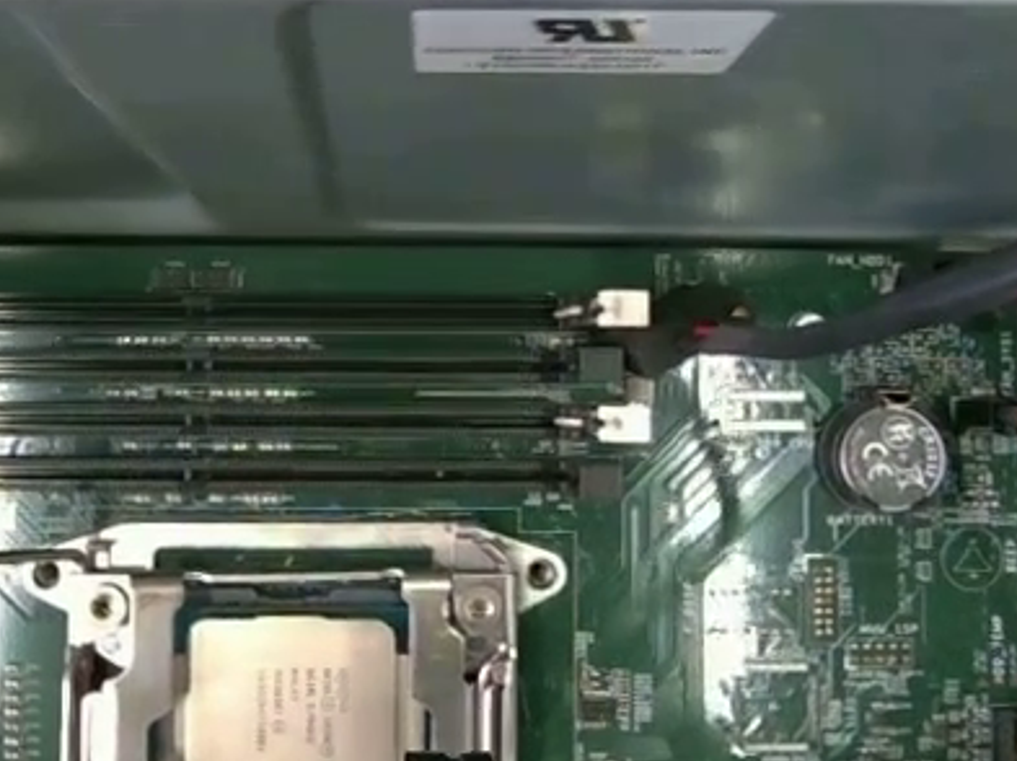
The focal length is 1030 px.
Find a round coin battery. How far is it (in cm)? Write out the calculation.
Position in the image: (883, 456)
Opposite edges: (835, 409), (926, 501)
Span in pixels = sqrt((926 - 835)^2 + (501 - 409)^2) = 129 px
Physical span ≈ 2.4 cm
Distance = focal length * physical span / span in pixels = 1030 * 2.4 / 129 = 19.2 cm
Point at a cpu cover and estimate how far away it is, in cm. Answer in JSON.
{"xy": [109, 694], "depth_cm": 18.2}
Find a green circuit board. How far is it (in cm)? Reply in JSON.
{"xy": [751, 594], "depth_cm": 19.7}
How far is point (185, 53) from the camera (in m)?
0.10
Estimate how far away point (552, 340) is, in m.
0.19
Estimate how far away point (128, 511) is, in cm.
19.5
